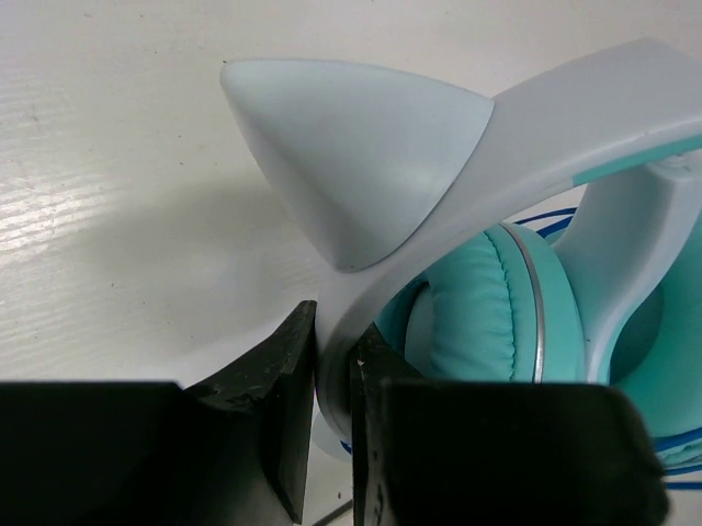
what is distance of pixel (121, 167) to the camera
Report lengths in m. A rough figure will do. 0.22
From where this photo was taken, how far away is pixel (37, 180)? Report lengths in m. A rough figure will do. 0.21
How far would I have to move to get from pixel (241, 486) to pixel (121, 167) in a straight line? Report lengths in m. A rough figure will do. 0.21
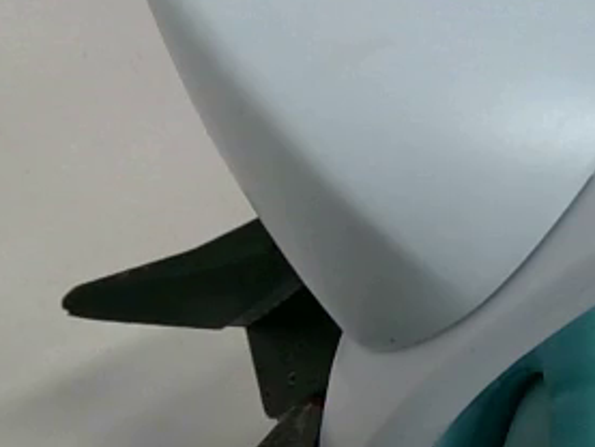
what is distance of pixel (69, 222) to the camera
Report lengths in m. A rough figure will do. 0.55
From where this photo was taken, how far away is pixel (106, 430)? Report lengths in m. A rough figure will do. 0.50
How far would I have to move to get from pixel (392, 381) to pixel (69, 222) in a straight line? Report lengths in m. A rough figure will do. 0.48
